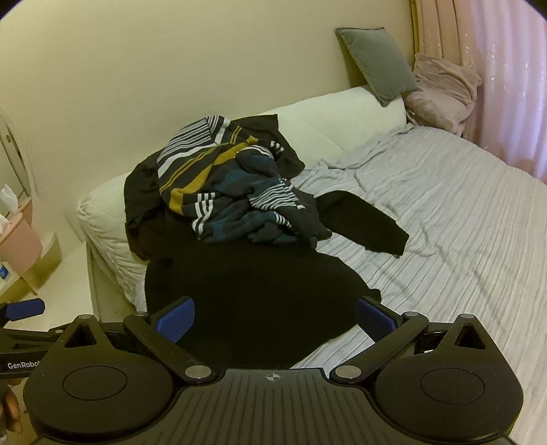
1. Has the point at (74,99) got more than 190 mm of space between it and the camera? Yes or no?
Yes.
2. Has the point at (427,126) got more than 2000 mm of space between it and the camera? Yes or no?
No.
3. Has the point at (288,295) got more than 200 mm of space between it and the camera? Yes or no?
Yes.
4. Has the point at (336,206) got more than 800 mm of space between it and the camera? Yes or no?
No.
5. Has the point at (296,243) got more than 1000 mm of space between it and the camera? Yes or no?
No.
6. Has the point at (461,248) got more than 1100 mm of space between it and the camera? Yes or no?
No.
